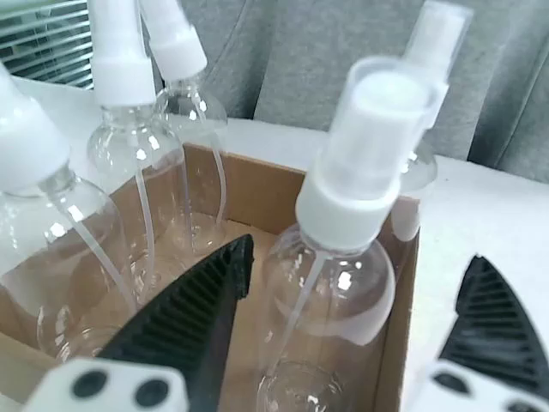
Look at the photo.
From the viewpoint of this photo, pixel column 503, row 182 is 37.1 cm away.
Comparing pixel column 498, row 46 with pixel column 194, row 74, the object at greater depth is pixel column 498, row 46.
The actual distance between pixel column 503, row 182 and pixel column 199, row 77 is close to 30.6 cm.
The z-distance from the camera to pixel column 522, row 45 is 31.0 cm.
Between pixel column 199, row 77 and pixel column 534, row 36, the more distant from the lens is pixel column 534, row 36.
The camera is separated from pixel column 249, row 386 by 19.4 cm.
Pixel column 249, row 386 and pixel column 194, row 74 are 16.0 cm apart.
